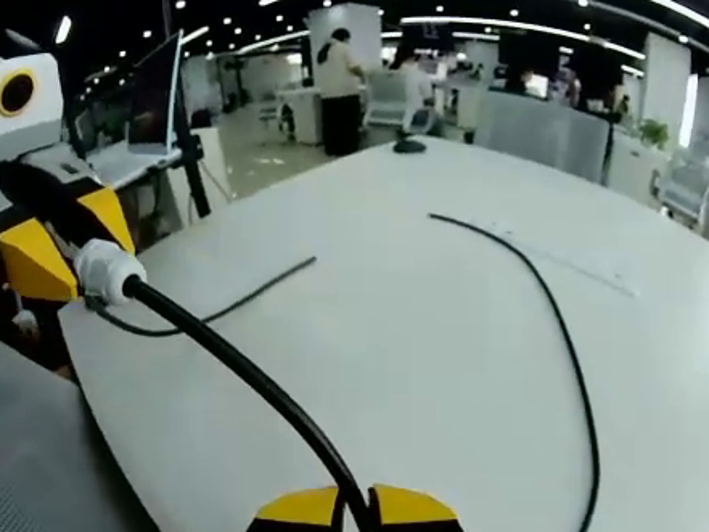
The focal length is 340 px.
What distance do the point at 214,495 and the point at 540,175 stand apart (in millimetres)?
998

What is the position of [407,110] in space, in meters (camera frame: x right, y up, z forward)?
(0.470, 1.404, 2.789)

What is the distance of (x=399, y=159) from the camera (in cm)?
89.8

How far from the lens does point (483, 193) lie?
0.690 meters

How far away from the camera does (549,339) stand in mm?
330

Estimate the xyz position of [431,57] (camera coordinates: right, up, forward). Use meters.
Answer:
(0.852, 2.365, 3.212)

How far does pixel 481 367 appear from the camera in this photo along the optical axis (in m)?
0.304

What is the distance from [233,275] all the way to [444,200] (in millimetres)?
421

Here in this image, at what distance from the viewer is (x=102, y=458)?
0.222 meters

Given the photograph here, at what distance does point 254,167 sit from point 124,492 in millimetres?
3838

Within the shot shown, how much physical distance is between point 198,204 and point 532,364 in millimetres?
773

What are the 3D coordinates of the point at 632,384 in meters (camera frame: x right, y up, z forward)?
(0.309, -0.113, 0.264)

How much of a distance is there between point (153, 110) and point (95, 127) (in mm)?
5359

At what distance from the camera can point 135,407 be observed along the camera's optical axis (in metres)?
0.269

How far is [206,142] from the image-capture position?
184.2cm

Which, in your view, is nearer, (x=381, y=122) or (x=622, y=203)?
(x=622, y=203)

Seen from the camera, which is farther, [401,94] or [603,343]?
[401,94]

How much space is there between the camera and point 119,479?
0.686 feet

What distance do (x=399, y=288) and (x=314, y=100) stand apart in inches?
158.62

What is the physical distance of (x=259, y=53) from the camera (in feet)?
16.470

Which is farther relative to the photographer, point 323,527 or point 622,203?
point 622,203

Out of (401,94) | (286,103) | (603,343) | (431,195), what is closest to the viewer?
(603,343)

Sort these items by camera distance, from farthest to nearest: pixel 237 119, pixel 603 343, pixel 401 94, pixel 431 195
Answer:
pixel 237 119 > pixel 401 94 > pixel 431 195 > pixel 603 343
